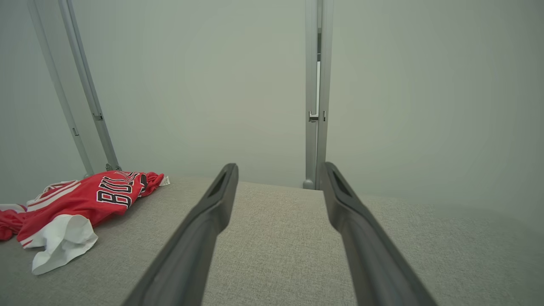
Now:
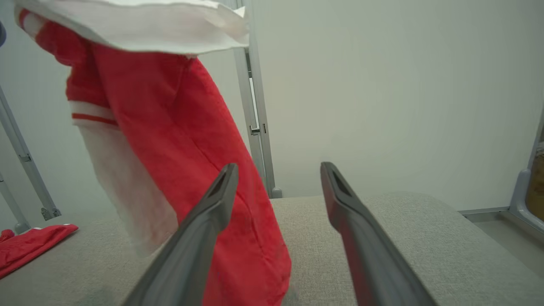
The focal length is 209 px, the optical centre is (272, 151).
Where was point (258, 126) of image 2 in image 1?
[317, 114]
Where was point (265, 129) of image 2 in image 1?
[325, 117]
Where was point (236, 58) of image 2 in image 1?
[307, 37]
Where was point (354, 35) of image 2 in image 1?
[450, 21]
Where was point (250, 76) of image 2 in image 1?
[318, 59]
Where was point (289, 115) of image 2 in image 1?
[354, 105]
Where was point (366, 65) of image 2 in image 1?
[458, 58]
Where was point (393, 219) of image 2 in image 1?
[477, 240]
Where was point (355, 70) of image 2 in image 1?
[444, 62]
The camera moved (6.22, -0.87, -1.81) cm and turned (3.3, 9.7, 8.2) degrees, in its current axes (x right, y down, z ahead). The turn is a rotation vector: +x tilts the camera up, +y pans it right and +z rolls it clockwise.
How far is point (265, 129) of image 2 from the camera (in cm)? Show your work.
Match in image 1: (325, 117)
Lens distortion: small
Without the rotation = (325, 117) rotated by (-3.3, -9.7, -8.2) degrees = (284, 125)
Disparity in x = 284 - 265 = 19 px
Pixels from centre = 284 - 272 = 12 px
Depth = (focal length · move right - pixels from centre · move ahead) / disparity = (209 · 6.22 - 12 · (-1.81)) / 19 = (1299.98 - (-21.72)) / 19 = 1321.7 / 19 = 69.6 cm
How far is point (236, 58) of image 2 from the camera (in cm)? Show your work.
Match in image 1: (307, 37)
Lens distortion: small
Without the rotation = (307, 37) rotated by (-3.3, -9.7, -8.2) degrees = (256, 52)
Disparity in x = 256 - 236 = 20 px
Pixels from centre = 256 - 272 = -16 px
Depth = (focal length · move right - pixels from centre · move ahead) / disparity = (209 · 6.22 - (-16) · (-1.81)) / 20 = (1299.98 - 28.96) / 20 = 1271.02 / 20 = 63.6 cm
